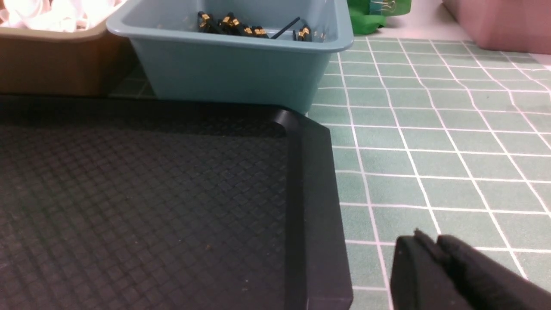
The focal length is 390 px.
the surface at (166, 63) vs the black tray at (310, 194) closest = black tray at (310, 194)
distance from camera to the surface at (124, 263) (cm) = 27.9
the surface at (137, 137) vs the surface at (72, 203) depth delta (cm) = 7.4
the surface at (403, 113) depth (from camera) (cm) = 46.6
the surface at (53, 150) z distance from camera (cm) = 37.6
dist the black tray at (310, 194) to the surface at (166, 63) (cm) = 20.4
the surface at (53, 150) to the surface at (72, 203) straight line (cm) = 8.4
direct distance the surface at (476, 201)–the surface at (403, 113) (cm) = 15.1
